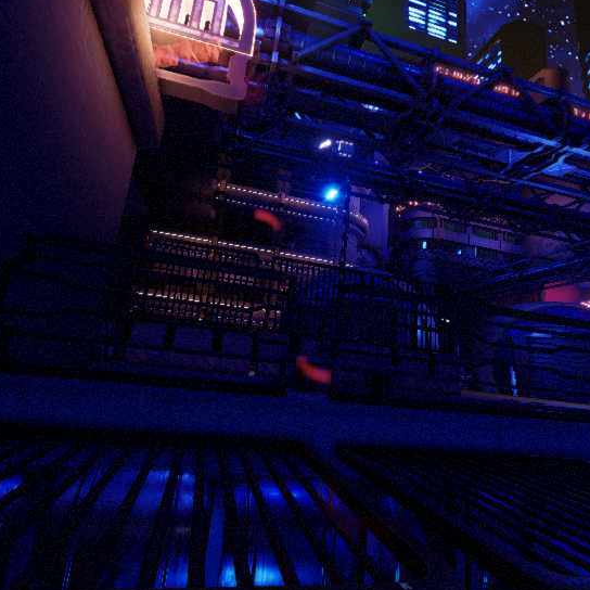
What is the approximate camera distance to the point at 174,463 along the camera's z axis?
2321 mm

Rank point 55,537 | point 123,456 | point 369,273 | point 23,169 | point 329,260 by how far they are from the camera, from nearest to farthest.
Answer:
point 55,537 → point 123,456 → point 23,169 → point 369,273 → point 329,260

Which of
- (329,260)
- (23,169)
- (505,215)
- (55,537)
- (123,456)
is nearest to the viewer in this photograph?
(55,537)

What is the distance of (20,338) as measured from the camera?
4.05 metres

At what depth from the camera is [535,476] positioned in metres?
3.12

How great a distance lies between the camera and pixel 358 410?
11.5 ft

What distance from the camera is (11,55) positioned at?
3.08 metres

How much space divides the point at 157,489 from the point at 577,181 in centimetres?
1810

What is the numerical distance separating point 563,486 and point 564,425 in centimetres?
151

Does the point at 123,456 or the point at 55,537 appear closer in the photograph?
the point at 55,537

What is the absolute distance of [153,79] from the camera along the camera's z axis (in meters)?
6.56

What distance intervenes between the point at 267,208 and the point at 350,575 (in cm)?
2669

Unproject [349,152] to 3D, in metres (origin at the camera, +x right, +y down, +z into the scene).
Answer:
(6.57, -17.25, 41.46)

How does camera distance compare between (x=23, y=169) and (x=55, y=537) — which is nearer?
(x=55, y=537)

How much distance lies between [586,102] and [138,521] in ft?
56.6

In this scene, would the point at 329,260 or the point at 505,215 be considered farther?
the point at 329,260

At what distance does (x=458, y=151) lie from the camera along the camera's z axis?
43.0 ft

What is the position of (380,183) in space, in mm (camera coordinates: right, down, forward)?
(5032, -6619, 20493)

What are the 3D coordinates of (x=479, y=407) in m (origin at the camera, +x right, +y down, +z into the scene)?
(2.10, 1.27, 4.04)

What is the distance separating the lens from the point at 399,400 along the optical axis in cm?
381

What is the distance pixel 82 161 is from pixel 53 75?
1294mm

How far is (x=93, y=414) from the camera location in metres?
2.91

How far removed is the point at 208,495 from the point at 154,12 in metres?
9.29
